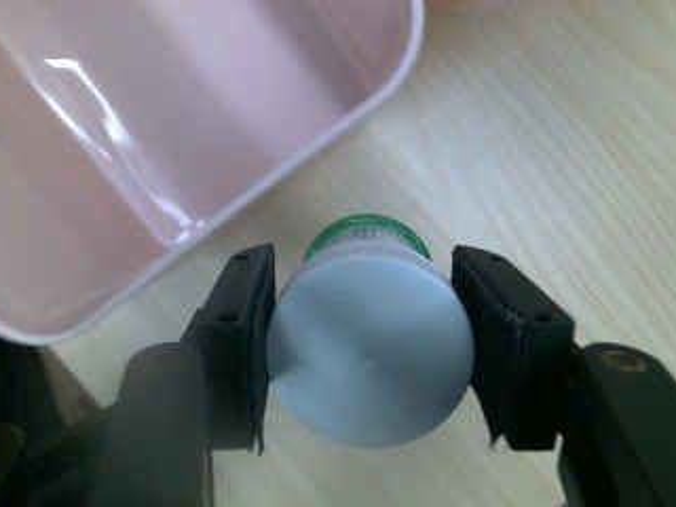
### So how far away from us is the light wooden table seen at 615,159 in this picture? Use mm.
247 mm

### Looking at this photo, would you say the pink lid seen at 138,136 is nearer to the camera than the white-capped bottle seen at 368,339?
no

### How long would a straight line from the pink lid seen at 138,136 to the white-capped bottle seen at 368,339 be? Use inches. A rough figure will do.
8 in

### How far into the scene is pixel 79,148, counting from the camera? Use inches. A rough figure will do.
10 in

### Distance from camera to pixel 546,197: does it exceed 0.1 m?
yes

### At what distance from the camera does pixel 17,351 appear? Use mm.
334 mm

